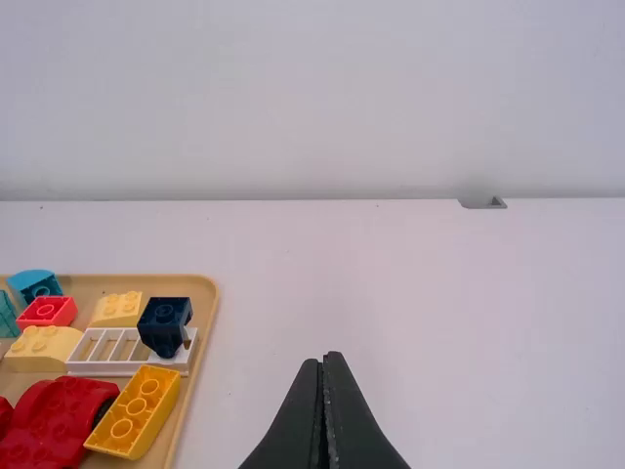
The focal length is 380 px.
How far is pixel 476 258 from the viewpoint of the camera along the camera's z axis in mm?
445

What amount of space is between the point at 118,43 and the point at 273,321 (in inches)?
15.64

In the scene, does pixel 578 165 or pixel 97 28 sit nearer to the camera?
pixel 97 28

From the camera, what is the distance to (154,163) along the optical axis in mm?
558

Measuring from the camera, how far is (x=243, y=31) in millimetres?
466

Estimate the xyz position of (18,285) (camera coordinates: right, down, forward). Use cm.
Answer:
(-28.3, 4.4, 35.3)

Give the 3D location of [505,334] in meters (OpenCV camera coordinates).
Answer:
(0.170, 0.089, 0.349)

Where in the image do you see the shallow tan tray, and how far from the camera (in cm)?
[206, 311], 36.7 cm

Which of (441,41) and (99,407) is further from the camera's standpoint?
(441,41)

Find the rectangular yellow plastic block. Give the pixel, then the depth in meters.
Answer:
(145,419), 0.253 meters

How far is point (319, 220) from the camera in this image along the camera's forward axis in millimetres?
514

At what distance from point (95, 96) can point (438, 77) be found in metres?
0.457

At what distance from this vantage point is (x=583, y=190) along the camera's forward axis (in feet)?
1.965

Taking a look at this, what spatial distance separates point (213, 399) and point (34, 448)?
11.1 cm

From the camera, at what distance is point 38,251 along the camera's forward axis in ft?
1.478

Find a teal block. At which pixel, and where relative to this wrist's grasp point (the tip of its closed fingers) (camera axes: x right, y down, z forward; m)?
(6, 316), offset (-0.278, 0.034, 0.238)

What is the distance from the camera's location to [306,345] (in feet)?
1.105

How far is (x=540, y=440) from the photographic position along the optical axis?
0.267m

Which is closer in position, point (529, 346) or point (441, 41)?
point (529, 346)

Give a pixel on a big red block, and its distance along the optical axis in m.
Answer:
[63,424], 0.247 m

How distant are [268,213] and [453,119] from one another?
291mm
